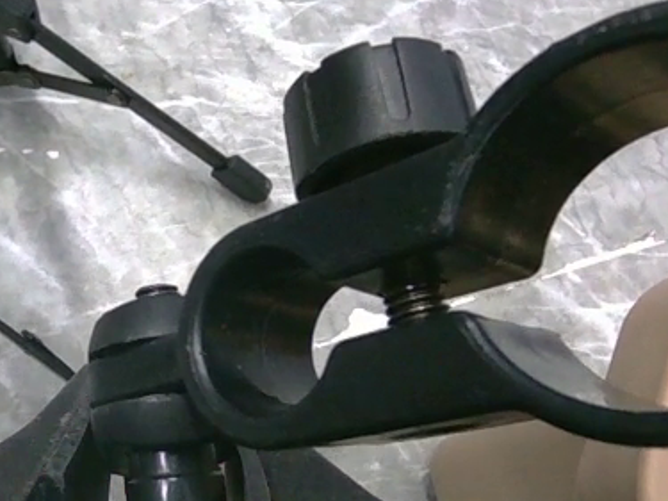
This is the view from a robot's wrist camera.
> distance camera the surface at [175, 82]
About 31.0 centimetres
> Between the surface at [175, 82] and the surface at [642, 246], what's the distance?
About 19.8 centimetres
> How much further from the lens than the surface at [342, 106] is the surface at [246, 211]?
About 20.7 centimetres
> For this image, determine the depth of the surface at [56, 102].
About 29.6 centimetres
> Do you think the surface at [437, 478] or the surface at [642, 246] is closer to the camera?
The surface at [437, 478]
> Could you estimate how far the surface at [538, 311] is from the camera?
About 31.4 centimetres
